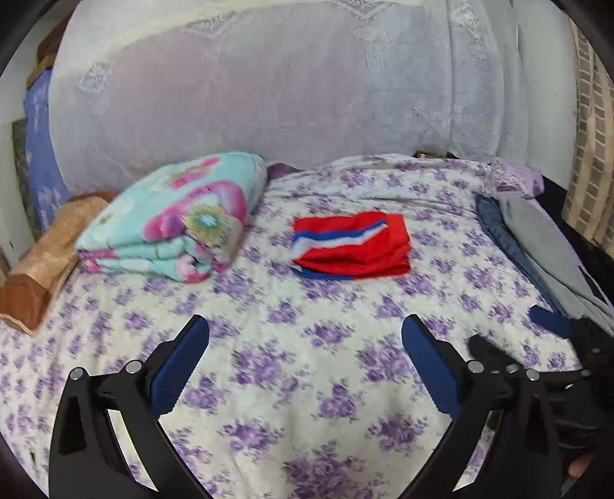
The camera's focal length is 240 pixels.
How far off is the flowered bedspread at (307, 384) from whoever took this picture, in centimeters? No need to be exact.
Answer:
Approx. 25 cm
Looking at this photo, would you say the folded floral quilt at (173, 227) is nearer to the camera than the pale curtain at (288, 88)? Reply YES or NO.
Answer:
YES
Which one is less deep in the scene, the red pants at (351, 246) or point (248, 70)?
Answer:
The red pants at (351, 246)
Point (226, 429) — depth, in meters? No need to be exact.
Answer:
Approx. 0.20 m
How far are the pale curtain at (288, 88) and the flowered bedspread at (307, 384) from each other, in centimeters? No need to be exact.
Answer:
Approx. 69 cm
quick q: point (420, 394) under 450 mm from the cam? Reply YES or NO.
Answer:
YES
